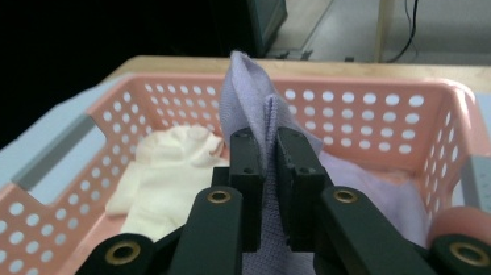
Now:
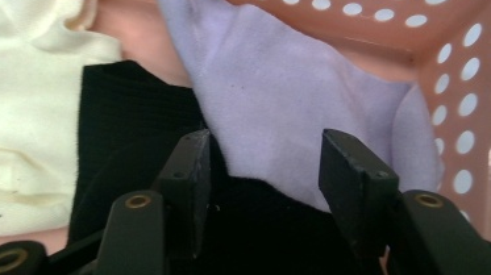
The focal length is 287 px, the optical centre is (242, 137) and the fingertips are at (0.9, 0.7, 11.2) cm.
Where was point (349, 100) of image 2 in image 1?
[370, 194]
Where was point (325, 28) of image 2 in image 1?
[353, 157]
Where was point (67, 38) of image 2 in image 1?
[208, 160]
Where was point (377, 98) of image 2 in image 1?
[390, 194]
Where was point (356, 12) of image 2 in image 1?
[367, 146]
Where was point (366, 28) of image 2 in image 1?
[378, 155]
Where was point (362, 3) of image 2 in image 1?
[369, 140]
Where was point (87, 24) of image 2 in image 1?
[218, 154]
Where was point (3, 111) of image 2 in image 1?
[168, 195]
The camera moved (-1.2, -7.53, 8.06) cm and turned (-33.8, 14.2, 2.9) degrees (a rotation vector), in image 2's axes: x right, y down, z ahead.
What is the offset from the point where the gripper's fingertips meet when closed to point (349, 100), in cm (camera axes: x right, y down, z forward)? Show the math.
In image 1: (370, 194)
Lens distortion: small
Without the rotation = (370, 194) rotated by (33.8, -14.2, -2.9) degrees = (294, 14)
Shift in y = 14 - 100 = -86 px
Pixels from centre = 14 - 137 = -123 px
Depth = (focal length * move down - pixels from centre * move ahead) / shift = (287 * (-7.53) - (-123) * 8.06) / (-86) = (-2161.11 - (-991.38)) / (-86) = -1169.73 / (-86) = 13.6 cm
Right of the camera = (x - centre x) * depth / focal length = (349 - 242) * 13.6 / 287 = 5.1 cm
Down from the camera = (y - centre y) * depth / focal length = (100 - 137) * 13.6 / 287 = -1.8 cm
Offset = (right, down, depth) - fingertips = (5.1, -1.8, 13.6) - (0.9, 0.7, 11.2) = (4.2, -2.5, 2.4) cm
Between the fingers? no
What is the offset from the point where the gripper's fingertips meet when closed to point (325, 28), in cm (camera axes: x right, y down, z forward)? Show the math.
In image 1: (353, 157)
Lens distortion: small
Without the rotation = (353, 157) rotated by (33.8, -14.2, -2.9) degrees = (282, -28)
Shift in y = -28 - 28 = -56 px
Pixels from centre = -28 - 137 = -165 px
Depth = (focal length * move down - pixels from centre * move ahead) / shift = (287 * (-7.53) - (-165) * 8.06) / (-56) = (-2161.11 - (-1329.9)) / (-56) = -831.21 / (-56) = 14.8 cm
Right of the camera = (x - centre x) * depth / focal length = (325 - 242) * 14.8 / 287 = 4.3 cm
Down from the camera = (y - centre y) * depth / focal length = (28 - 137) * 14.8 / 287 = -5.6 cm
Offset = (right, down, depth) - fingertips = (4.3, -5.6, 14.8) - (0.9, 0.7, 11.2) = (3.4, -6.3, 3.6) cm
Between the fingers? no
